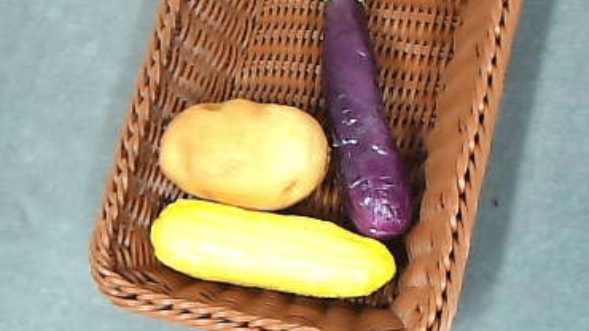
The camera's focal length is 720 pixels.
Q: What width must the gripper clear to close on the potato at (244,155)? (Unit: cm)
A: 5.4 centimetres
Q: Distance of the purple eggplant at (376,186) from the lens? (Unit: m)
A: 0.369 metres
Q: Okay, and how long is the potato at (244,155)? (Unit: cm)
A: 8.8 centimetres
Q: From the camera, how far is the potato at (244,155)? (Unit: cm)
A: 36.5 centimetres
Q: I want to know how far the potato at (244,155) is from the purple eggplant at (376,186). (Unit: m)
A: 0.070 metres
